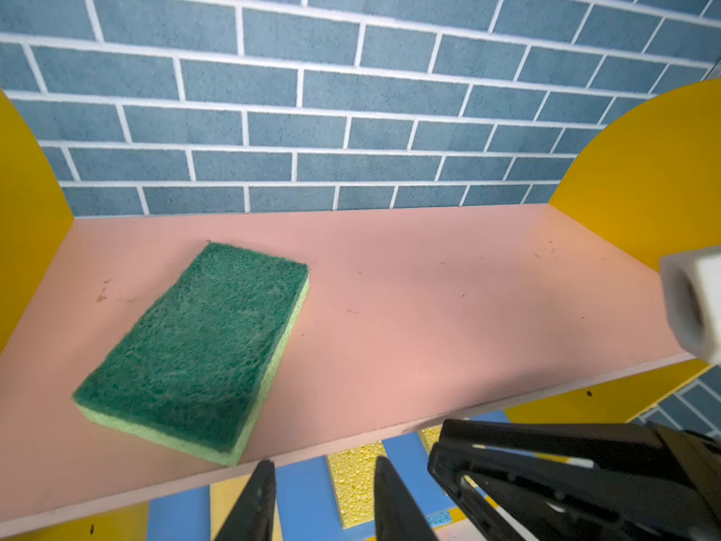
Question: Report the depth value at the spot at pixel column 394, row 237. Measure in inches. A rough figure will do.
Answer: 11

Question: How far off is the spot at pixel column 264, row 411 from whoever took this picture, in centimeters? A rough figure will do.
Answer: 14

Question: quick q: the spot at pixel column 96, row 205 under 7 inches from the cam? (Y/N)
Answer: N

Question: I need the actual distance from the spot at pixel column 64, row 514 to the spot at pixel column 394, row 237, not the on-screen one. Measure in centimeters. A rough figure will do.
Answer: 26

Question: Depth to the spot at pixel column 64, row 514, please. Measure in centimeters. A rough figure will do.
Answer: 9

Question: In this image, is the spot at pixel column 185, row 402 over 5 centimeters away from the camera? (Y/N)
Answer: Y

